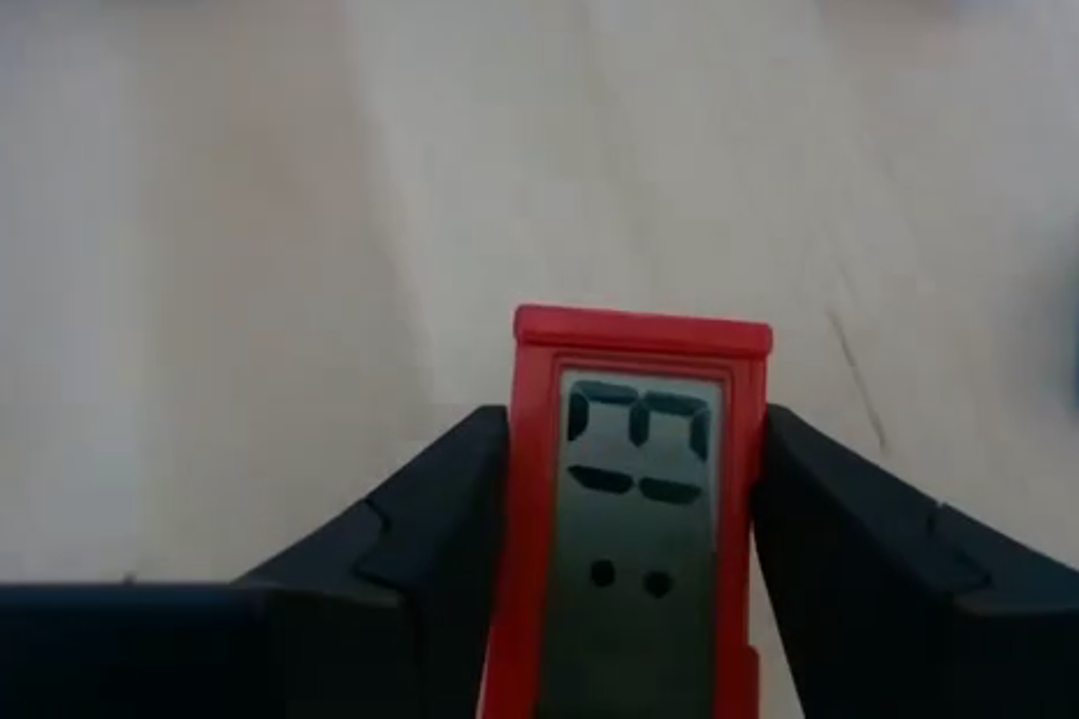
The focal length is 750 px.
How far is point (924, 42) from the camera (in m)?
0.16
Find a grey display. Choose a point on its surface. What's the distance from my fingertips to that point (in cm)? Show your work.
Where the fingertips would meet: pixel (622, 440), depth ~ 11.0 cm
Grey display: pixel (629, 594), depth ~ 9.3 cm
Forward = object depth - fingertip depth = 9.3 - 11.0 = -1.7 cm
Right of the fingertips ~ 0.0 cm
Down from the fingertips ~ 1.7 cm
Straight-line distance = sqrt(forward**2 + right**2 + down**2) = sqrt((-1.7)**2 + 0.0**2 + 1.7**2) = 2.4 cm
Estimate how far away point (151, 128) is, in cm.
15.9
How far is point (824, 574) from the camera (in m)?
0.08
